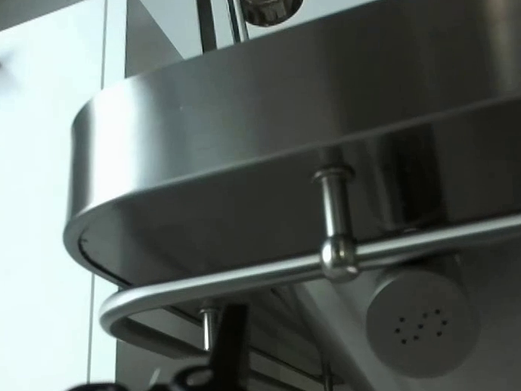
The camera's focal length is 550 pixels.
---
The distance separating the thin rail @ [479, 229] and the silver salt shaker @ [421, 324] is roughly 3.5 centimeters.
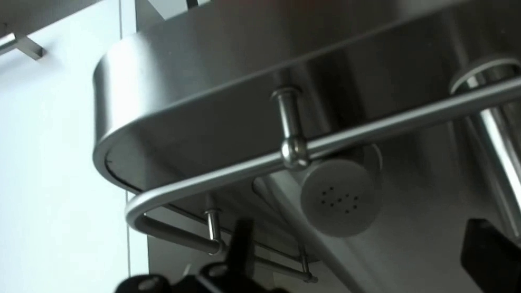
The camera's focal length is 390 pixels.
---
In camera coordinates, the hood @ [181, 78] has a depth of 17.4 centimeters.
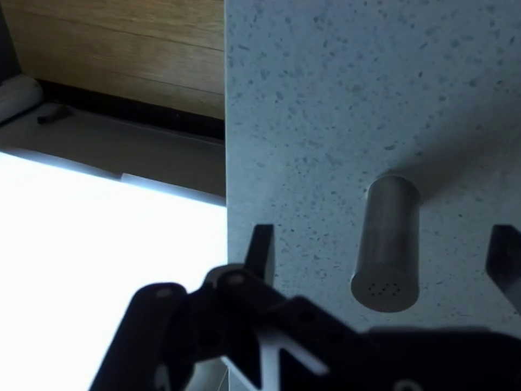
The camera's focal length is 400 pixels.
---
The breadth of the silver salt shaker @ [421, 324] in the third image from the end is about 3.5 centimeters.
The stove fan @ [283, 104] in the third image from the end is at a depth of 17.8 centimeters.
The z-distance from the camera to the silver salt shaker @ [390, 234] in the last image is 20.4 centimeters.
